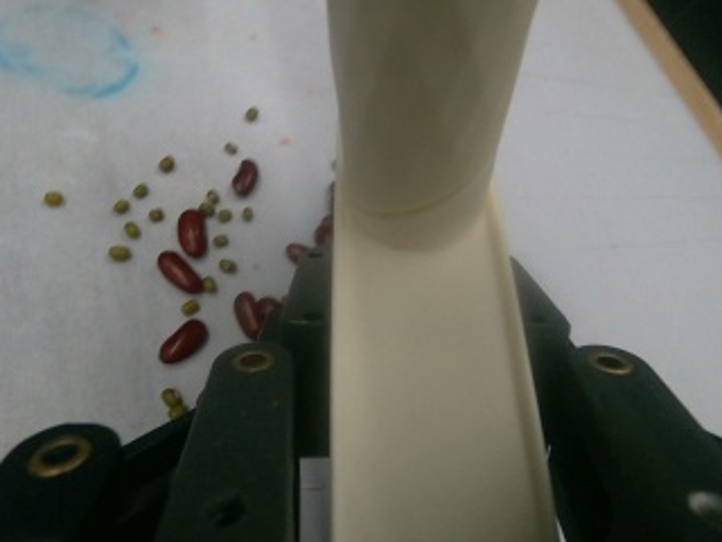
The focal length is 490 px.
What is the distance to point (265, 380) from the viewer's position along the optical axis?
6.9cm

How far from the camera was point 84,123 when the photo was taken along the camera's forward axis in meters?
0.17

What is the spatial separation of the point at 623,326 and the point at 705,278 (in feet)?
0.27

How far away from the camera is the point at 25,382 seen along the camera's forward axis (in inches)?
5.08

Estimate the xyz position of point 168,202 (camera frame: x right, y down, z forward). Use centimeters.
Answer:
(-6.6, -2.4, 16.9)

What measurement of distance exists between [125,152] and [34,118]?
3.0cm

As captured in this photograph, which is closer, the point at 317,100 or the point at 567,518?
the point at 567,518

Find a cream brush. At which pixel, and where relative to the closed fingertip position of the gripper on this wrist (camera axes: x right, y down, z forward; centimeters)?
(418,281), offset (0.0, -0.5, -2.7)

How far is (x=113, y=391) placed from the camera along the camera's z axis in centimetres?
13.5

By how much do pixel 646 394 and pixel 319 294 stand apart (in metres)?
0.05

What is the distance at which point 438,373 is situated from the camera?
0.07m

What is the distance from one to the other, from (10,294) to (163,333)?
4.2 cm

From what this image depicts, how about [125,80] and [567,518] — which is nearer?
[567,518]

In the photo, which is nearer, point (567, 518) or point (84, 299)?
point (567, 518)

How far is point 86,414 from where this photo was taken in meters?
0.13

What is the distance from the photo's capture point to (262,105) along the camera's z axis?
0.675 feet

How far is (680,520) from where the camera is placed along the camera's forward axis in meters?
0.05

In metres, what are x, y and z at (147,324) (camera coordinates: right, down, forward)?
(-0.064, 0.016, 0.147)
